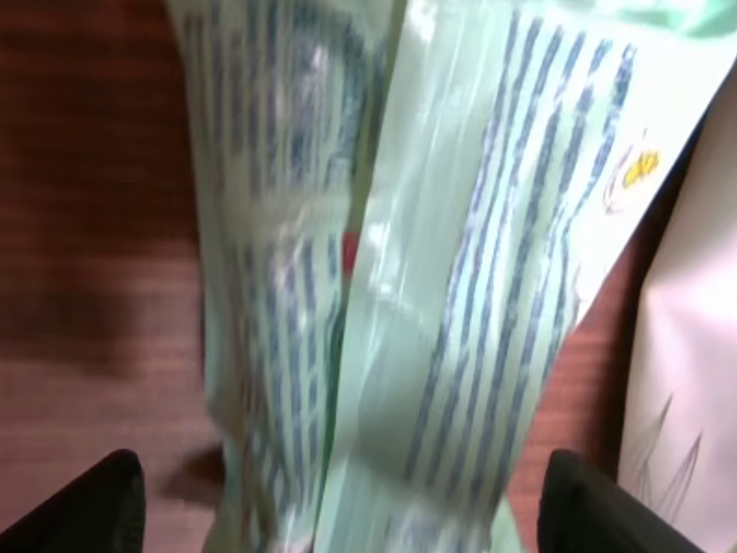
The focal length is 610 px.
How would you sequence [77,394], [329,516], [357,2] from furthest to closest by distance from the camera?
[77,394] → [329,516] → [357,2]

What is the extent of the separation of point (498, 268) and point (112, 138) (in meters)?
0.062

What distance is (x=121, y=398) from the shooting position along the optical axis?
10.8 cm

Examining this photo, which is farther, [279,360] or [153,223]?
[153,223]

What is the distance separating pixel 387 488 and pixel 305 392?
0.019m

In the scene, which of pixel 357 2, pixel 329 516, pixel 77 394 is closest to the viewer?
pixel 357 2

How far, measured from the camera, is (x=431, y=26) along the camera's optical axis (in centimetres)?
6.5

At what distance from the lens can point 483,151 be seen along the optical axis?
0.071 m

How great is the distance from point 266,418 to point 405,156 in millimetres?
39

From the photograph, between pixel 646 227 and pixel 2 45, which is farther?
pixel 646 227

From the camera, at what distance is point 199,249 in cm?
10.0

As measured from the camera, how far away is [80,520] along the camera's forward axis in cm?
6.9

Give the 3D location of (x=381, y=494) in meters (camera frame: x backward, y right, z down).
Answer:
(-0.085, 0.002, 0.031)

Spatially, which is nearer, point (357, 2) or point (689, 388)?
point (357, 2)

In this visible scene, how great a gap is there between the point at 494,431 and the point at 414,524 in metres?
0.019

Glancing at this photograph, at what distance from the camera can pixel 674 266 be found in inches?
4.32

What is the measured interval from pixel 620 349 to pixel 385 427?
68 mm

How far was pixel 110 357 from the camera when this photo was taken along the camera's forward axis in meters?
0.105

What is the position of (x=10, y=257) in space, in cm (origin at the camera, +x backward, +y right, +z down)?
(-9.5, -5.9, -0.3)

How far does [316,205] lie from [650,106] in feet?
0.140

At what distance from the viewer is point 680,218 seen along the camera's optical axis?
109 mm

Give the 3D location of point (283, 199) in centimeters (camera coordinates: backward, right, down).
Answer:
(-7.1, -1.0, -0.9)

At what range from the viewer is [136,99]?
0.090m
